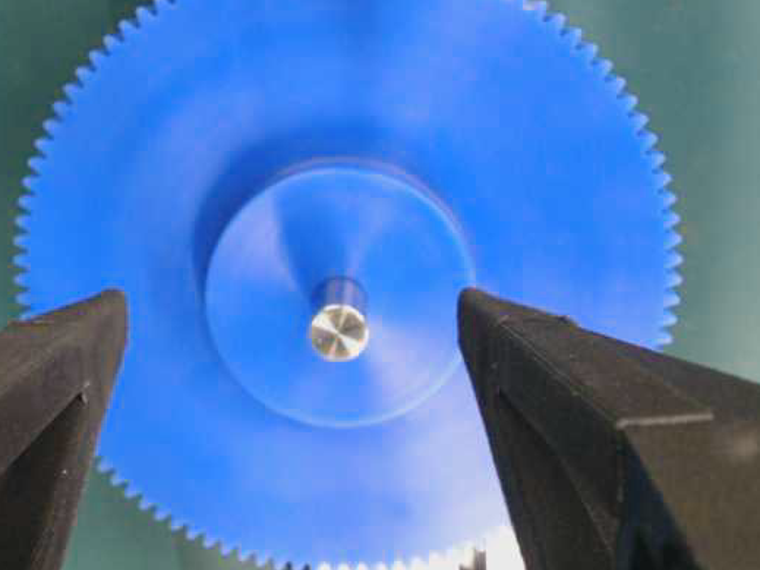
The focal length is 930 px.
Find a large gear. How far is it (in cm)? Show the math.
Position in the image: (380, 125)
Opposite edges: (128, 481), (544, 9)
Span in the image = √((544 - 128)² + (481 - 9)²) = 629 px
True span ≈ 15.1 cm
Depth = focal length × true span / span in the image = 930 × 15.1 / 629 = 22.3 cm
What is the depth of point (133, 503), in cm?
29.5
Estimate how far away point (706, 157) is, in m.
0.254
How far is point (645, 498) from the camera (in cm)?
9.0
